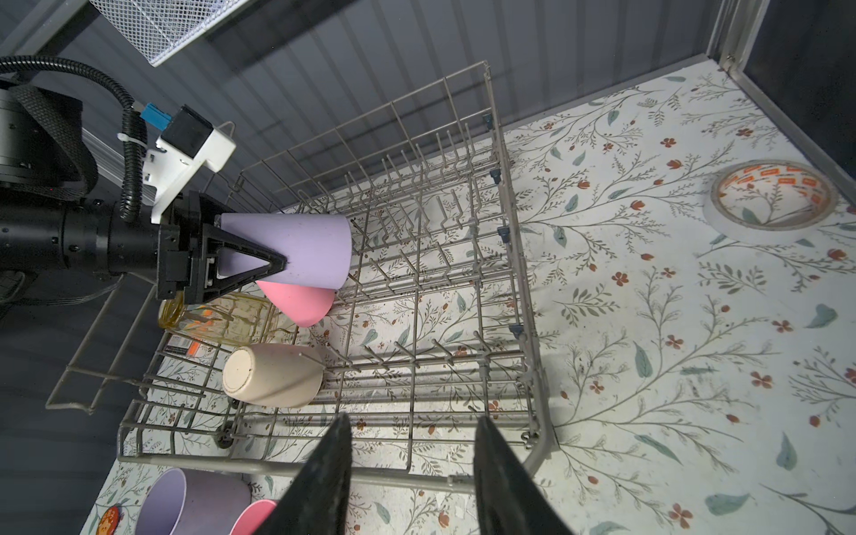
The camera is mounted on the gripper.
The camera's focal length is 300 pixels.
**Question:** To push the lilac cup seen at (194, 502) aside, should the gripper travel along the left or right part of the frame?
1: right 2: left
**Answer:** 2

**Question:** Which direction, left or right, would you tug the pink cup seen at (254, 515) to get it nearer the middle of the image?
1: right 2: left
**Answer:** 1

